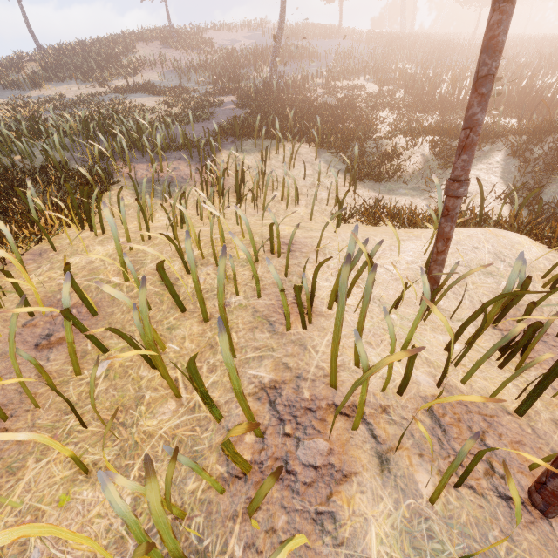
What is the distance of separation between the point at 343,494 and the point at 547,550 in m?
1.17

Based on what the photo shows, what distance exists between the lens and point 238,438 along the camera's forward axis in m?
2.03

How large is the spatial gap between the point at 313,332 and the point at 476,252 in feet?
10.6

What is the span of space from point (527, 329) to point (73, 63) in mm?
40428

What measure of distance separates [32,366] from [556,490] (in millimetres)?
4343

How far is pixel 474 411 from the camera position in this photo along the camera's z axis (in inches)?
89.3

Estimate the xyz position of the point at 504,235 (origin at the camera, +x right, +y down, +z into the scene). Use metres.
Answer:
(3.76, -0.72, 4.65)

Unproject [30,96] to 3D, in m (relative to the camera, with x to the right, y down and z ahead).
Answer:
(-18.39, -13.54, 20.69)

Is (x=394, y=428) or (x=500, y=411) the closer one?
(x=394, y=428)

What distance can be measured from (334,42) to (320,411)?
48579 mm

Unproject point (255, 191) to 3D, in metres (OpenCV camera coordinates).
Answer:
(-0.72, -2.72, 8.66)

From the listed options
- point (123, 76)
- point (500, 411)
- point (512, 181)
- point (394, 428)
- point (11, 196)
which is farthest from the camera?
point (123, 76)

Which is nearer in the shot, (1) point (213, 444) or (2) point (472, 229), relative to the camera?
(1) point (213, 444)

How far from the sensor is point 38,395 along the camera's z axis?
265 cm

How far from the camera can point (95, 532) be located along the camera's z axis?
1.76 meters

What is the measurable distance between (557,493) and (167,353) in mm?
3096

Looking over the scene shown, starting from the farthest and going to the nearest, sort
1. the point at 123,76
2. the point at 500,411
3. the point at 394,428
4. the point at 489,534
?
the point at 123,76 > the point at 500,411 > the point at 394,428 > the point at 489,534

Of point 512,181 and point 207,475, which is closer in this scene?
point 207,475

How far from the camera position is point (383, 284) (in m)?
3.81

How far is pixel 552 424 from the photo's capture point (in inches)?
94.3

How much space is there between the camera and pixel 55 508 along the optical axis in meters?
1.89

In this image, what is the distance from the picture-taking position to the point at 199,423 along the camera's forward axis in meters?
2.21

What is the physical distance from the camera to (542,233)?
15.5 feet
